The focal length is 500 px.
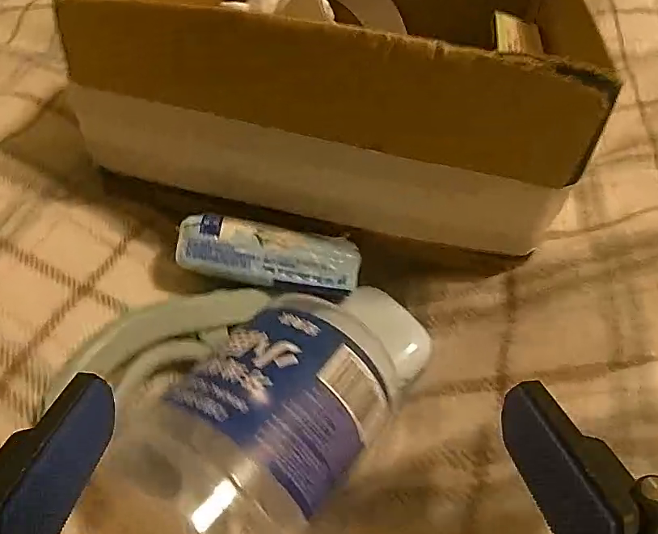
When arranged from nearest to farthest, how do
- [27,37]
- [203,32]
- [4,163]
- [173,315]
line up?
[203,32] < [173,315] < [4,163] < [27,37]

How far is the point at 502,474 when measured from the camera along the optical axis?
0.393 feet

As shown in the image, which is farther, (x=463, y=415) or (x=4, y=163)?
(x=4, y=163)

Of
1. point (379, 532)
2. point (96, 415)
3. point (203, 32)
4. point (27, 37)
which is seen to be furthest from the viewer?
point (27, 37)

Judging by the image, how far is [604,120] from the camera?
0.144 m

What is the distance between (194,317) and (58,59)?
212 mm

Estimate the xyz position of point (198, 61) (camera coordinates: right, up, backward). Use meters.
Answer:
(-0.044, 0.070, -0.156)

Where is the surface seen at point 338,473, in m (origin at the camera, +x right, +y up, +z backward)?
(0.003, -0.059, -0.134)

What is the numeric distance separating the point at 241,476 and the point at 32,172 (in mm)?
179

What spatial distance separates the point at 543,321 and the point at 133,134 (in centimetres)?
17.7

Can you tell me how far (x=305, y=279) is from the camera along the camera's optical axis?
19.1 cm

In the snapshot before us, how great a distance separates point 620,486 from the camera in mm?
69

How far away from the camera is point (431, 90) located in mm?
147

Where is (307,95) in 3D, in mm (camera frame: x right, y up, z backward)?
(-7, 56, -158)

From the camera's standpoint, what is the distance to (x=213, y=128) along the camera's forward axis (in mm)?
177

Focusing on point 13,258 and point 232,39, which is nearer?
point 232,39

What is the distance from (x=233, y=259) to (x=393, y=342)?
0.068 meters

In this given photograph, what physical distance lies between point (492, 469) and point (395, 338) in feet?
0.241

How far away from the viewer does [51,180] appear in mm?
209

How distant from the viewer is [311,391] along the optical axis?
0.438 feet

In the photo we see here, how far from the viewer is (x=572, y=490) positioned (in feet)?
0.248

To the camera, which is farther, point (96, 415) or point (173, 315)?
point (173, 315)

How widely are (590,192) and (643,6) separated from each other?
7.83 inches
